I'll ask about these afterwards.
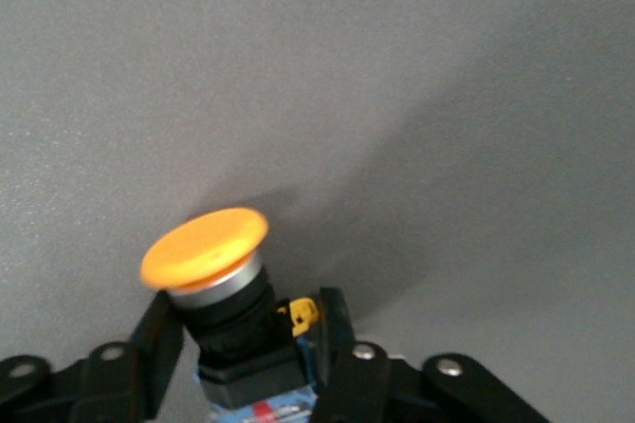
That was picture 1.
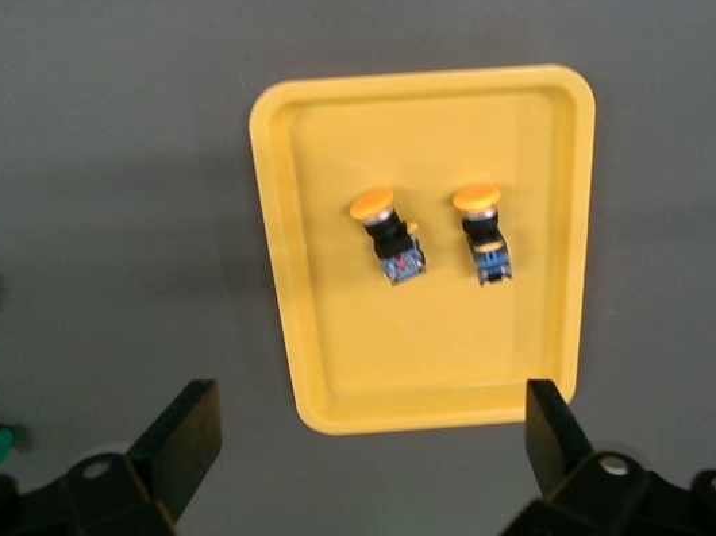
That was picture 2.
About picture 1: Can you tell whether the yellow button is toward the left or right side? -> left
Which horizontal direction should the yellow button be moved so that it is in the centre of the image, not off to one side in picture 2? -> left
